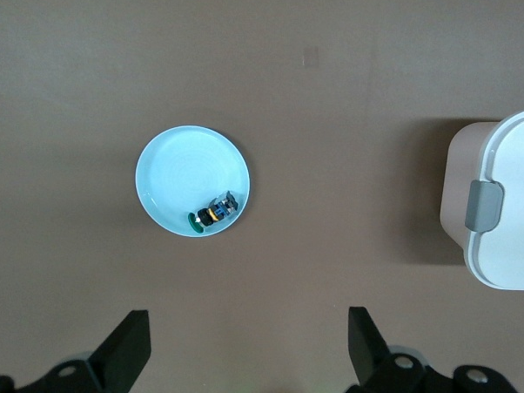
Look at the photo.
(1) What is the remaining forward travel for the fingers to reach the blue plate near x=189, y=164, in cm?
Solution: Around 40 centimetres.
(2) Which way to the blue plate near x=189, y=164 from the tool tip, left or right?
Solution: Left.
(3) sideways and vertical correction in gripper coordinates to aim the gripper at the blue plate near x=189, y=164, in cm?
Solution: Left: 13 centimetres, up: 7 centimetres.
